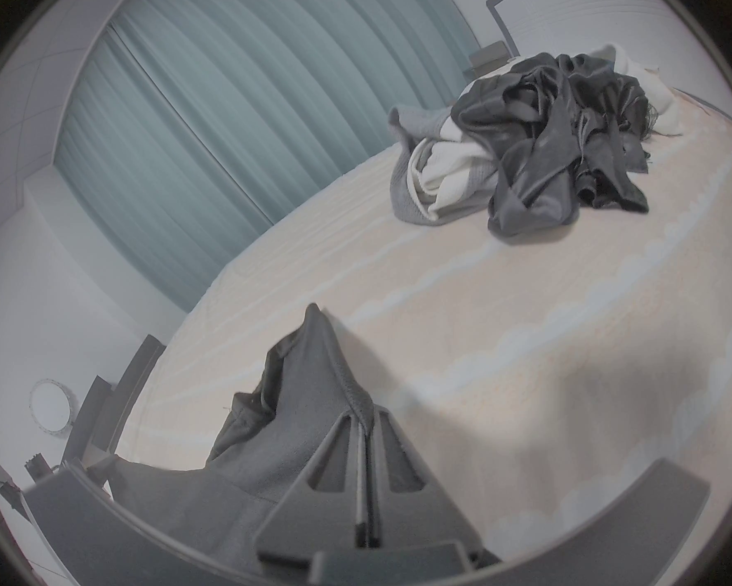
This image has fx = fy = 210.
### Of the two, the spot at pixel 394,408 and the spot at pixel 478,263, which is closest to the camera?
spot at pixel 394,408

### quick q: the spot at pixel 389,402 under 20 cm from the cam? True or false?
true

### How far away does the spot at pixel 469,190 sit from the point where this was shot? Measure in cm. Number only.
16.2

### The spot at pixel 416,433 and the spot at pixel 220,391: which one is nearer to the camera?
spot at pixel 416,433

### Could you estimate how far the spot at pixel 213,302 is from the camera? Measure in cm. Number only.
62.9

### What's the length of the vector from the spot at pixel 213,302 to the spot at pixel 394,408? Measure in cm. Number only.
75.0

